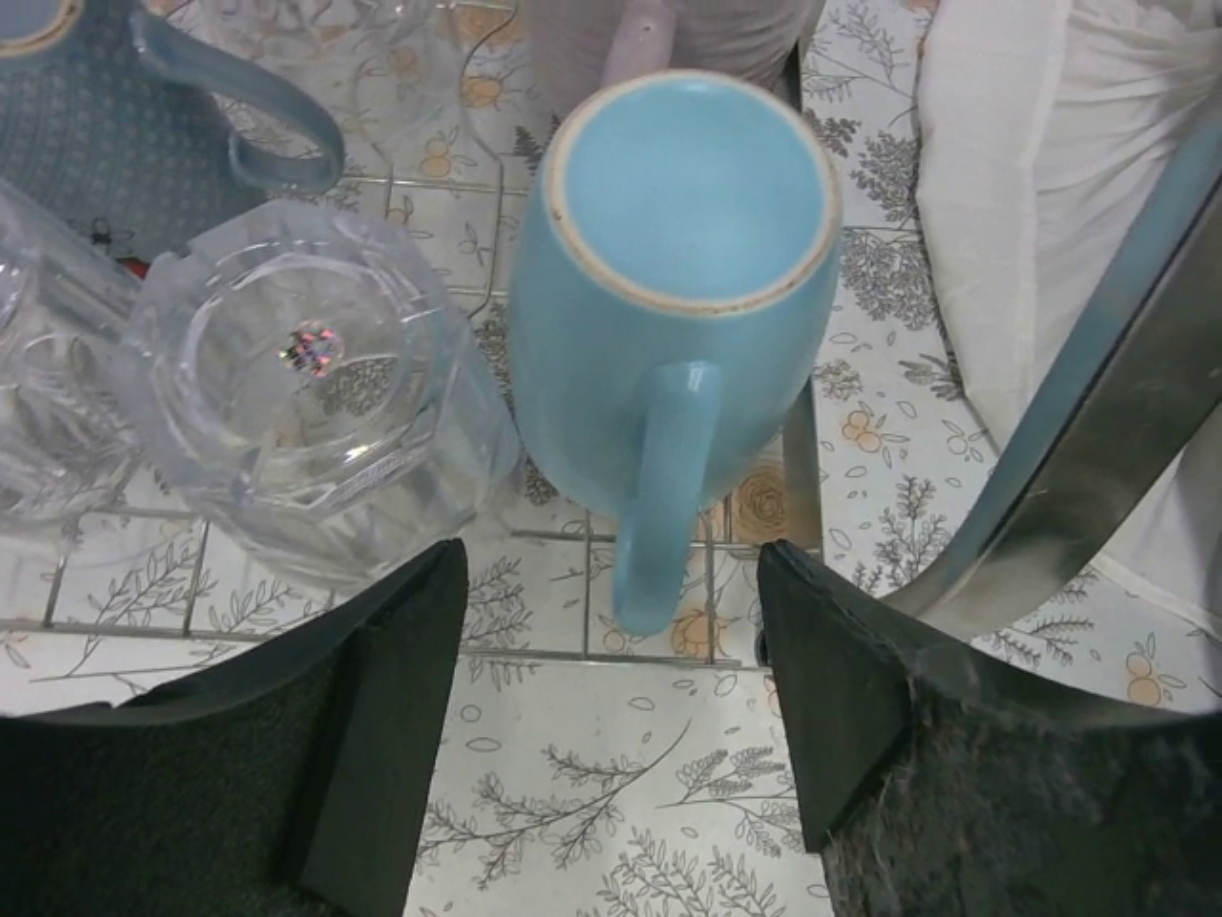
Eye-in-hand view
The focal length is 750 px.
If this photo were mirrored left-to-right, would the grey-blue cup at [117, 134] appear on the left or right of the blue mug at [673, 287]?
Right
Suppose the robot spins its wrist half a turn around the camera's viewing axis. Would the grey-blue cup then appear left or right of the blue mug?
Right
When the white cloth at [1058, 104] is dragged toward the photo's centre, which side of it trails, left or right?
Right
